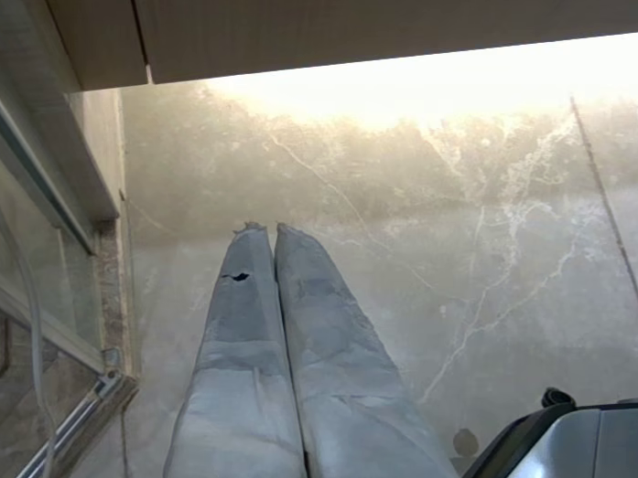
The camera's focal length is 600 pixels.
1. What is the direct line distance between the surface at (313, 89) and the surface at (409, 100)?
11.0 centimetres
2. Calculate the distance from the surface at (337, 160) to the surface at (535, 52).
28.0 centimetres
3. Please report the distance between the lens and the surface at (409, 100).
71.0 centimetres
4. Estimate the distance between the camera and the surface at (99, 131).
49.1 centimetres
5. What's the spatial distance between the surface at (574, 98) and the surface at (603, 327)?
26.9 centimetres
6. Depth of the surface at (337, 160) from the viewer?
66.9 centimetres
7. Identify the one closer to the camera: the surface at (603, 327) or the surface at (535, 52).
the surface at (603, 327)
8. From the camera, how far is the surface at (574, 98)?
73.8 centimetres
